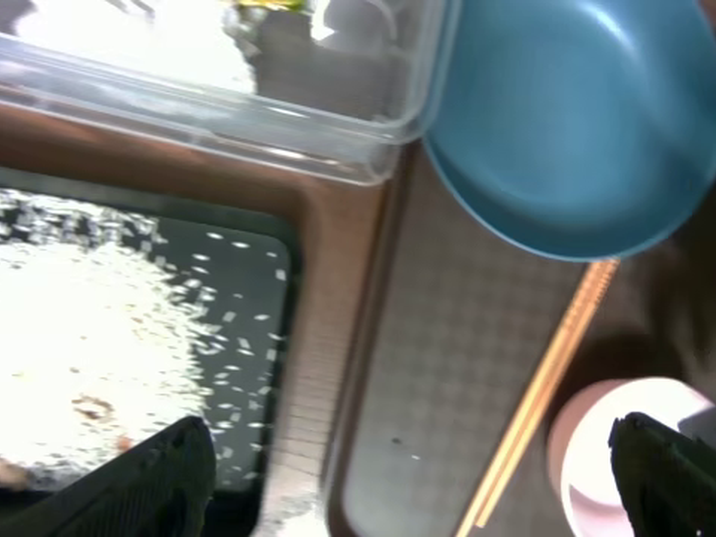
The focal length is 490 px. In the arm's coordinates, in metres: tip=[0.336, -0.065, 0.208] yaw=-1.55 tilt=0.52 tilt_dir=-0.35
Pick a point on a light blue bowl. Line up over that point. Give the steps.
Light blue bowl: at (576, 139)
Going straight down, the gripper lands at: (338, 331)
Gap right in the image ~ 0.162 m
Gap up in the image ~ 0.132 m
Image right, in the arm's axes = (cos(yaw), sin(yaw)) = (cos(-1.55), sin(-1.55)) = (0.021, -1.000)
Image up, in the arm's axes = (-sin(yaw), cos(yaw)) = (1.000, 0.021)
Move = gap right * image right + gap up * image up = 0.162 * (0.021, -1.000) + 0.132 * (1.000, 0.021) = (0.135, -0.159) m
New position = tip + move = (0.336, -0.065) + (0.135, -0.159) = (0.471, -0.224) m
Length of the move = sqrt(0.135**2 + (-0.159)**2) = 0.209 m
Lined up before moving (within 0.02 m)? 0.209 >= 0.02, so no
